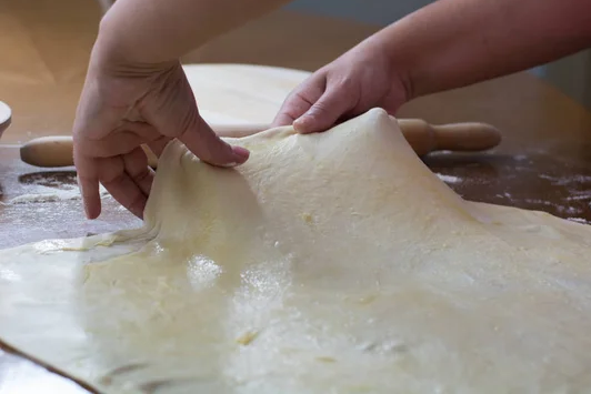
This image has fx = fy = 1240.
So how long's the wooden rolling pin in cm?
=> 41.6 cm.
Does the rolling pin handle at <466, 137> measure wider than 1 cm across?
=> Yes.
how far away is the wooden rolling pin from the camera in this shot
Give it in cm.
=> 106.2 cm.
Estimate the distance between the camera and the rolling pin handle at <466, 137>. Give it in cm.
=> 112.1 cm.
Compute the norm of the vector from the wooden rolling pin at <408, 125> to the rolling pin handle at <466, 137>. Give it in cm.
=> 8.1 cm.
